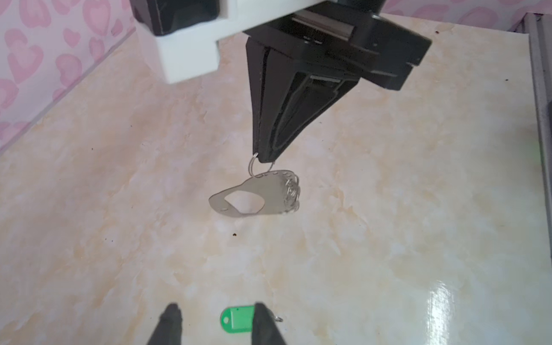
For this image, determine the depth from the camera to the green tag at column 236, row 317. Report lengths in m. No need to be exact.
0.30 m

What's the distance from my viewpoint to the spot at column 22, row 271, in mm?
298 mm

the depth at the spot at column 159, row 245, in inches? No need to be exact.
13 in

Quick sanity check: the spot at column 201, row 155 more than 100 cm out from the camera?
nope

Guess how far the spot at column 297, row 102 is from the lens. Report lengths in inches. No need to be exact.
8 in

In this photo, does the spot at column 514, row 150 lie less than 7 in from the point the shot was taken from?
nope

